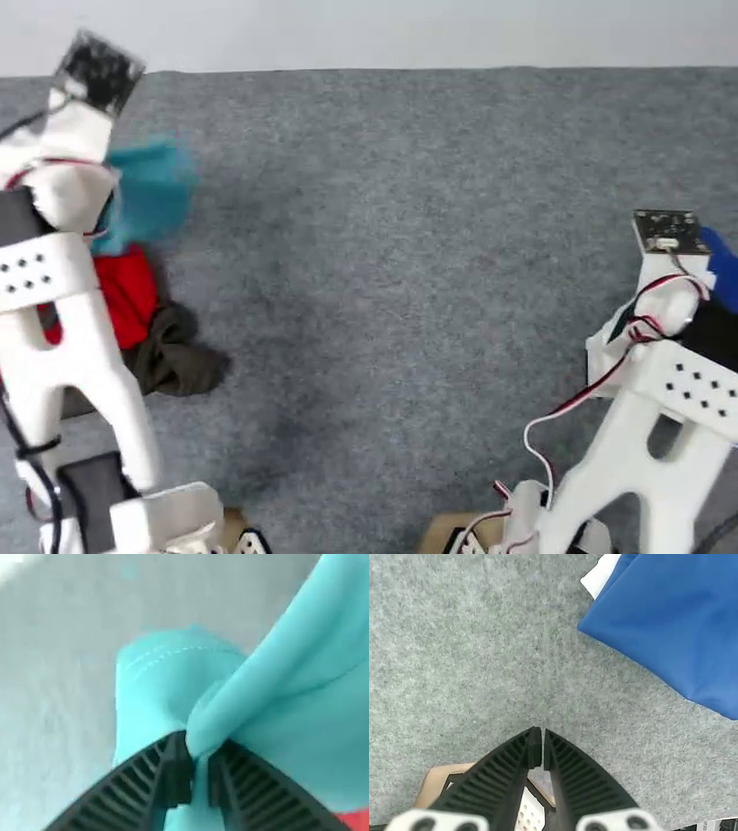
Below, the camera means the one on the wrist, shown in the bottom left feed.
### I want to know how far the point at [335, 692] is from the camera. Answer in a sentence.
The point at [335, 692] lies at roughly 0.131 meters from the camera.

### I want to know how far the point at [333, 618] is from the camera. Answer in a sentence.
The point at [333, 618] lies at roughly 0.121 meters from the camera.

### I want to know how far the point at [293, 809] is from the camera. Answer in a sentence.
The point at [293, 809] lies at roughly 0.098 meters from the camera.

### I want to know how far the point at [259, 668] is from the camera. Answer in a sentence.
The point at [259, 668] lies at roughly 0.125 meters from the camera.

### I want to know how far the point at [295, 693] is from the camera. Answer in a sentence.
The point at [295, 693] lies at roughly 0.131 meters from the camera.

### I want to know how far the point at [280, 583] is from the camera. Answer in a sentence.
The point at [280, 583] lies at roughly 0.321 meters from the camera.

